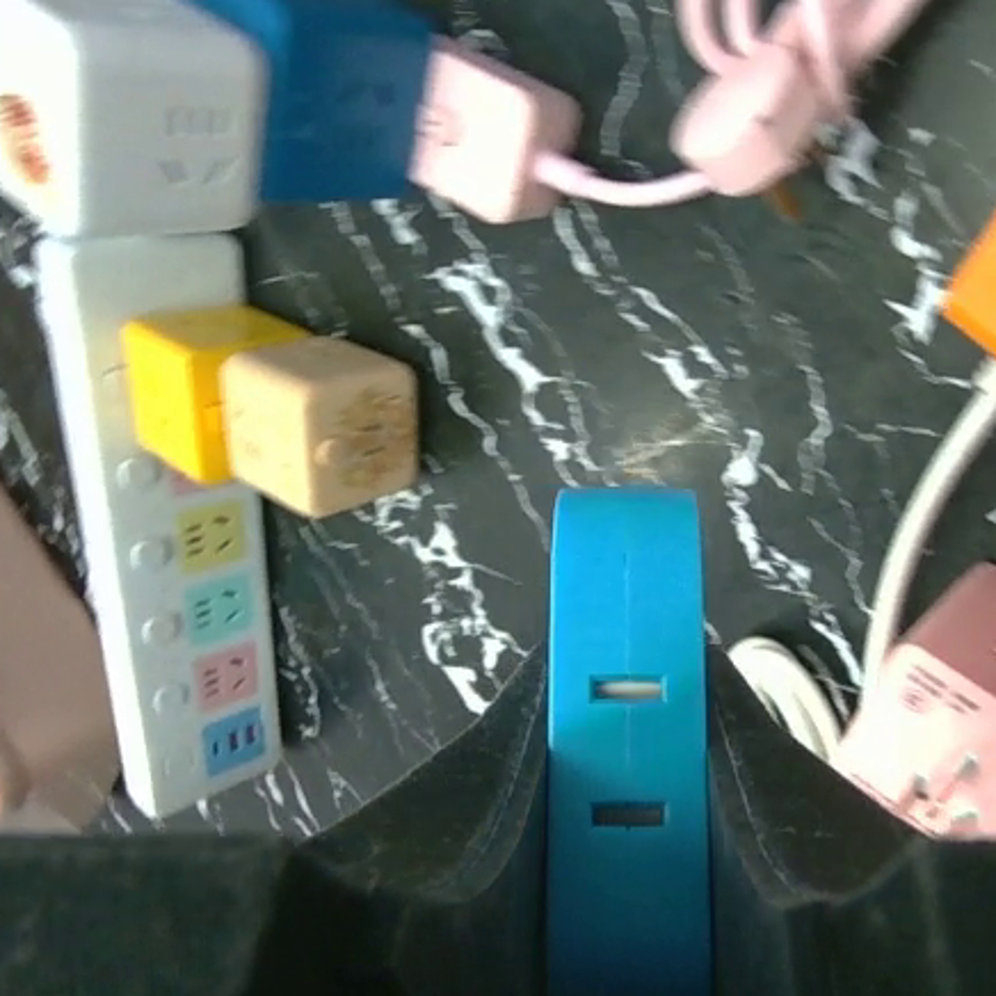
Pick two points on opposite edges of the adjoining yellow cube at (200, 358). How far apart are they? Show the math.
True size ≈ 7.2 cm
Edge pixels: (150, 450), (229, 306)
Apparent size = sqrt((229 - 150)^2 + (450 - 306)^2) = 164 px
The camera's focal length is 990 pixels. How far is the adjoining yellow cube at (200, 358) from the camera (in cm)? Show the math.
Distance = focal length * true size / apparent size = 990 * 7.2 / 164 = 43.5 cm
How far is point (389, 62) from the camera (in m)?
0.312
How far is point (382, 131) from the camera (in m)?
0.325
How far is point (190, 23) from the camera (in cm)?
26.9
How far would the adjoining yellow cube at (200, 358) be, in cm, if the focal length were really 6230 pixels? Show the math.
Distance = focal length * true size / apparent size = 6230 * 7.2 / 164 = 273.5 cm
